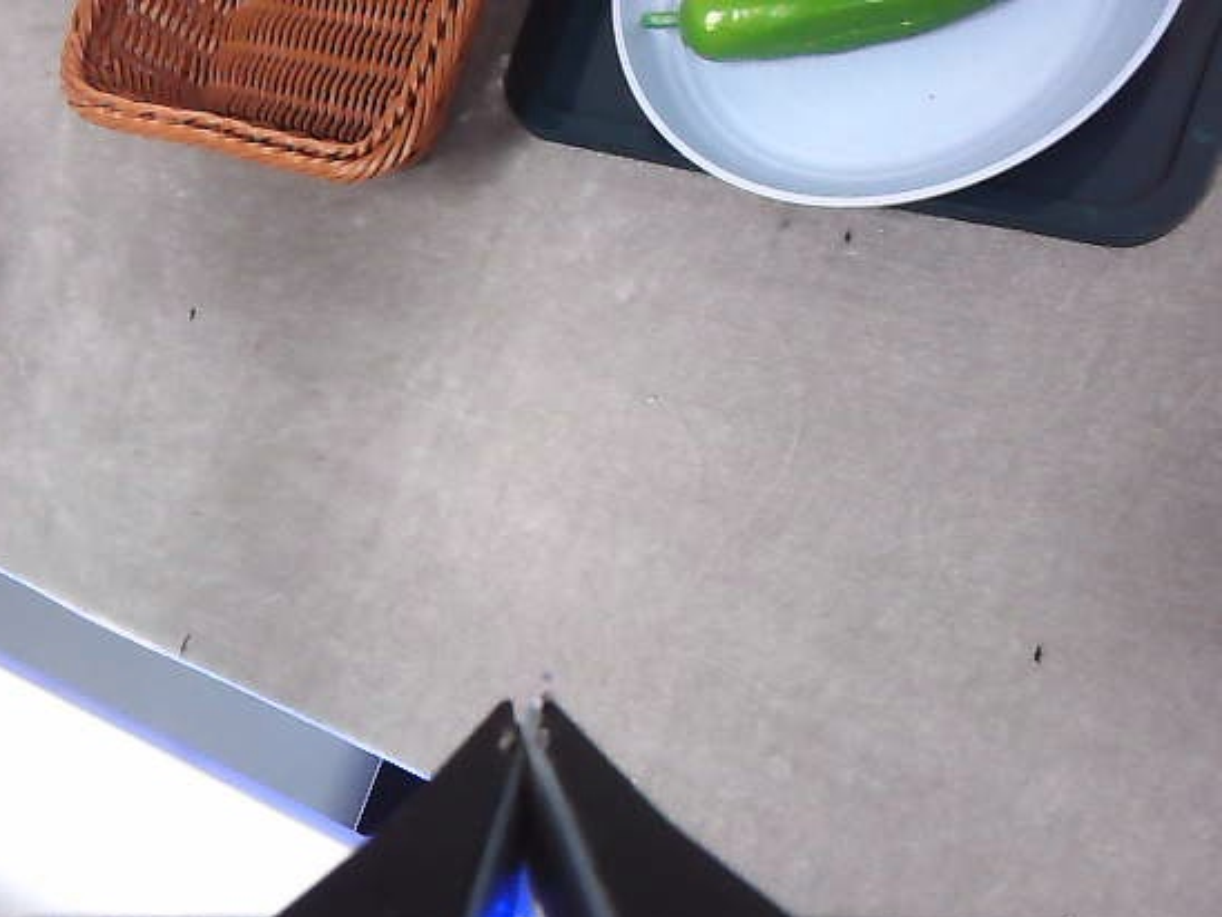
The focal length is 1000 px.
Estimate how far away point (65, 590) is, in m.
0.49
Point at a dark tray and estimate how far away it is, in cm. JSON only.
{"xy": [1129, 172], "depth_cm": 34.6}
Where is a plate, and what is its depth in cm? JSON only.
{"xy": [922, 117], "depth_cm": 37.0}
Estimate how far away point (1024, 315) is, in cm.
35.5
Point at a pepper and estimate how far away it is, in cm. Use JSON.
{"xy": [748, 34], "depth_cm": 37.6}
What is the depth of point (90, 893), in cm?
52.2
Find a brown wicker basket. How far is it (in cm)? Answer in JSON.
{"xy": [317, 88], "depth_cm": 45.7}
